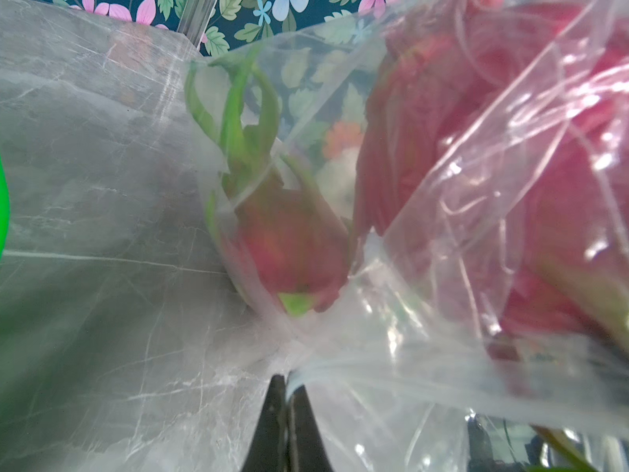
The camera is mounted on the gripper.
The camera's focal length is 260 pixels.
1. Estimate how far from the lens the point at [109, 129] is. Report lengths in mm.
251
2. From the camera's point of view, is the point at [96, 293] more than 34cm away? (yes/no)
no
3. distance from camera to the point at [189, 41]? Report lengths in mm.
475
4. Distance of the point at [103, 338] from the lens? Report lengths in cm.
16.3
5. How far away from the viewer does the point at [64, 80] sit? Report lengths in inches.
9.7
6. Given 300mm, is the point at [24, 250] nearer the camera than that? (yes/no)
yes
